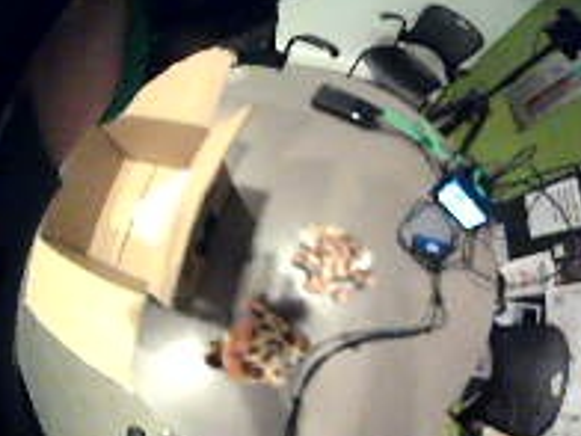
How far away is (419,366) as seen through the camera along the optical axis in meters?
0.332

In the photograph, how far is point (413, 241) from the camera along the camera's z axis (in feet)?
1.355

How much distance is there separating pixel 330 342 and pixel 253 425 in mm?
207

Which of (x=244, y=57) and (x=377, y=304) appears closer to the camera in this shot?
(x=377, y=304)

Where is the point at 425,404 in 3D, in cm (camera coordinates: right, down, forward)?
(26.3, 37.8, 30.0)

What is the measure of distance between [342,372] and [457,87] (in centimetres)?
190.9

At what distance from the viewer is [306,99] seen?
520mm

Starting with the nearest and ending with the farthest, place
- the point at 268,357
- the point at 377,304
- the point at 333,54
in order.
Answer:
the point at 268,357 < the point at 377,304 < the point at 333,54

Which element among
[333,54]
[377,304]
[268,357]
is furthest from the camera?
[333,54]

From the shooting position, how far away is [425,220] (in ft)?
1.435

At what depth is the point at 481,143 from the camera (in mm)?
1110

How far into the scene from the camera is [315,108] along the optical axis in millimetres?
503

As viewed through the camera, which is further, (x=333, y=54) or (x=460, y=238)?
(x=333, y=54)

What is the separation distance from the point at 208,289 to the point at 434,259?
17.40 inches

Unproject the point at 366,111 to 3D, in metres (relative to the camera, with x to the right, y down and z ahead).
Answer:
(0.167, -0.258, 0.490)

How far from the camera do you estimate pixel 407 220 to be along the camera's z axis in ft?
1.419

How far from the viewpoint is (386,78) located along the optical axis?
1.118 metres

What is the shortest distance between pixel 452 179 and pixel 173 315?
58.2 centimetres

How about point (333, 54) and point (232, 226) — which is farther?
point (333, 54)

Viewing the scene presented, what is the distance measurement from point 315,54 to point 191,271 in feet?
6.011

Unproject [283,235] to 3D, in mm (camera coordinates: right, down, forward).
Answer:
(-14, 31, 406)

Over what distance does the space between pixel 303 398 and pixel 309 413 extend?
3.3 centimetres

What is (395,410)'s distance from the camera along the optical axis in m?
0.298
